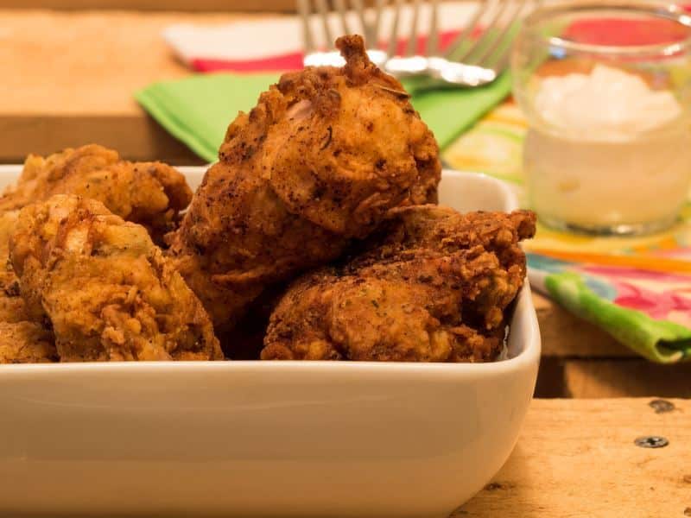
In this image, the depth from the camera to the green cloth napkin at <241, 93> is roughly 85.4 centimeters.
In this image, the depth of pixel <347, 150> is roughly 48.0 centimeters.
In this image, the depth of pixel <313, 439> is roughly 44.7 centimeters.
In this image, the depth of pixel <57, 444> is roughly 44.9 centimeters.
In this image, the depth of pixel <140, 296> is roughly 47.1 centimeters.
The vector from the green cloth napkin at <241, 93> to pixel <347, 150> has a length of 38.3 centimeters.
